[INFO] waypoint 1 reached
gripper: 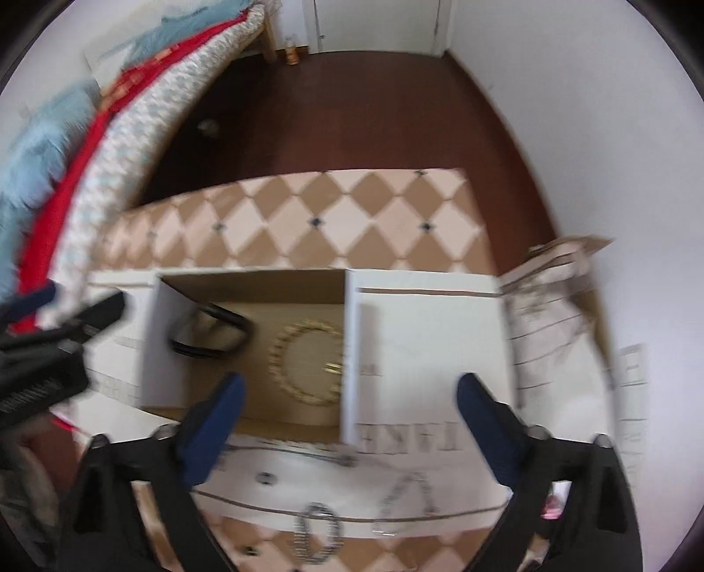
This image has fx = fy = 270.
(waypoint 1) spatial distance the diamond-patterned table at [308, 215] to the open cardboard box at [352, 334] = 0.170 m.
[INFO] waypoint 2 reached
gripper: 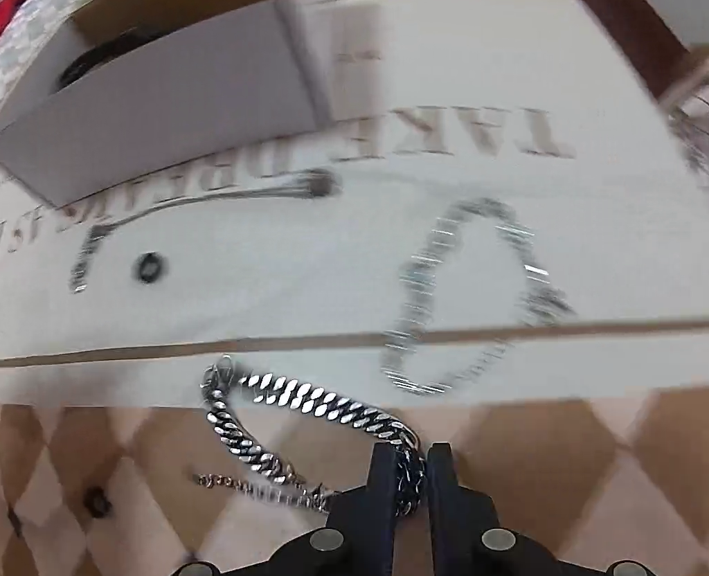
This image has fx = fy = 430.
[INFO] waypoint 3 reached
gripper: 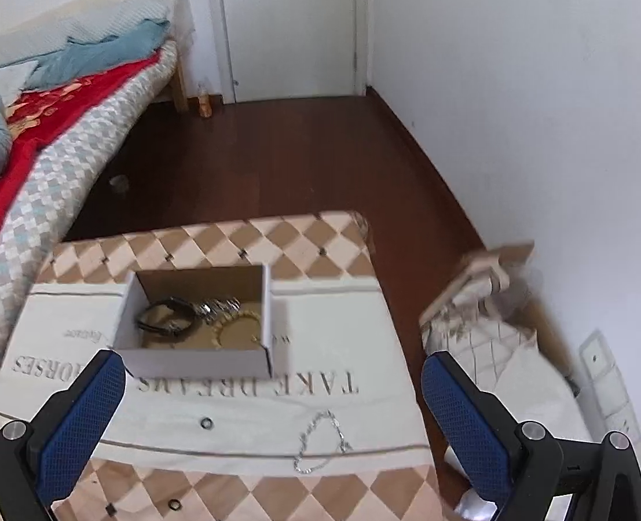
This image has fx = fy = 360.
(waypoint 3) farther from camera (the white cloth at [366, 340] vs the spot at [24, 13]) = The spot at [24, 13].
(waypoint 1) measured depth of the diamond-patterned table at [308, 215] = 0.292 m.
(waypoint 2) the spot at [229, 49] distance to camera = 0.139 m.
